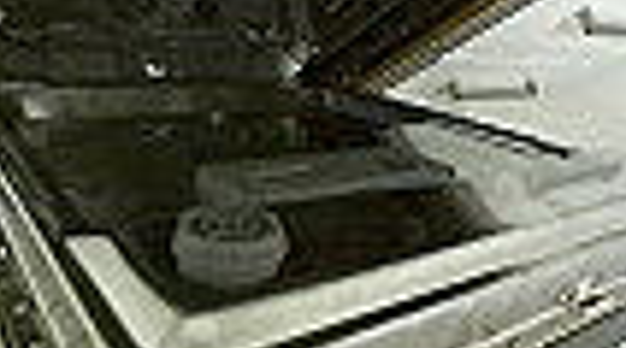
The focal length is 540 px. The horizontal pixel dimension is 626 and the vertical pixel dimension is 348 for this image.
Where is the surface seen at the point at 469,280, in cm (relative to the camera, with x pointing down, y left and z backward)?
(5.5, -8.0, -27.5)

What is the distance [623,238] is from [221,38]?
2.313 ft

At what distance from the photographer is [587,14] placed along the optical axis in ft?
2.430

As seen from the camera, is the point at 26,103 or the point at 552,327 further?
the point at 26,103

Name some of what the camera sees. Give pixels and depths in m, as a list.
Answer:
- round grey cap (227, 238): 0.228 m
- lowered dishwasher door (422, 309): 0.252 m

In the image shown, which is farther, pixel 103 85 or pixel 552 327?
pixel 103 85

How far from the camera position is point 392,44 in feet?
2.637

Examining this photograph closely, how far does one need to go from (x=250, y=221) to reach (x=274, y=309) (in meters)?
0.048

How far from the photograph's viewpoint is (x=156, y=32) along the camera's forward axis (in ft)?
2.751

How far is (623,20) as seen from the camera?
792 mm

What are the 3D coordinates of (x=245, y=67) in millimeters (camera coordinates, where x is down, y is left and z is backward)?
(-179, 115, -910)

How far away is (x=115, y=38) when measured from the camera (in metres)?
0.797

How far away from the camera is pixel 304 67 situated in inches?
37.04

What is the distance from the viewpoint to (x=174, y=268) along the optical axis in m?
0.230

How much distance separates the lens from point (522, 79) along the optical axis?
970 millimetres

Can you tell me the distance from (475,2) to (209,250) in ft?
1.960

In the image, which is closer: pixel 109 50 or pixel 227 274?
pixel 227 274

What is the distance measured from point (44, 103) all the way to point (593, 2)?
2.295ft
